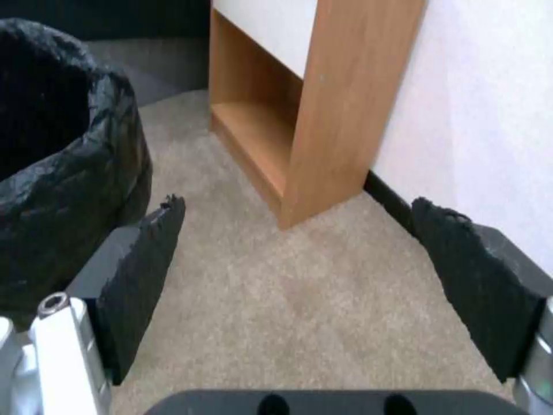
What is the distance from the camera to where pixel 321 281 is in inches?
23.85

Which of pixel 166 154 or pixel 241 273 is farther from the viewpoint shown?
pixel 166 154

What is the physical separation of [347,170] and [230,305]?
40.7 cm

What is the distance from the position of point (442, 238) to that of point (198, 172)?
71.3 cm

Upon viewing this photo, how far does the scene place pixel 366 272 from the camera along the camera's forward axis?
0.644m

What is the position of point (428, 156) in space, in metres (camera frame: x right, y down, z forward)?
(0.371, -0.095, 0.685)

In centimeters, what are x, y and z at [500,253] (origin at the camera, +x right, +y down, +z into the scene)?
(6.7, 1.0, 8.3)

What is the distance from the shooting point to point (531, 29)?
0.489 meters

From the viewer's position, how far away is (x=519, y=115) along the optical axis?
1.729 ft

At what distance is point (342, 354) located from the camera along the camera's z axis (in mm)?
510

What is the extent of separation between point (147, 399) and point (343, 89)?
1.792 feet

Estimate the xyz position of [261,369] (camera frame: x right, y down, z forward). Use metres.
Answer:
(-0.026, 0.202, 0.467)

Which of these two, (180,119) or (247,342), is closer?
(247,342)

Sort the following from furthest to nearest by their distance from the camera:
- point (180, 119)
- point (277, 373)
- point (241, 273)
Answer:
point (180, 119)
point (241, 273)
point (277, 373)

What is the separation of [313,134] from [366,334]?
32.1 cm

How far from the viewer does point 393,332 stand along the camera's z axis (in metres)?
0.559

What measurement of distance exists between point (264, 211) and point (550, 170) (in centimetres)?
57.1

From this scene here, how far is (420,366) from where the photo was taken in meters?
0.524

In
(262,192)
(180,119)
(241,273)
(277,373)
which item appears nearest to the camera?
(277,373)

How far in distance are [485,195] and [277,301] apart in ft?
1.575

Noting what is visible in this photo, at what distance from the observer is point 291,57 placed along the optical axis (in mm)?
529

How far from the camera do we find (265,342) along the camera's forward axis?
0.496 meters

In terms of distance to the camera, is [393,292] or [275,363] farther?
[393,292]
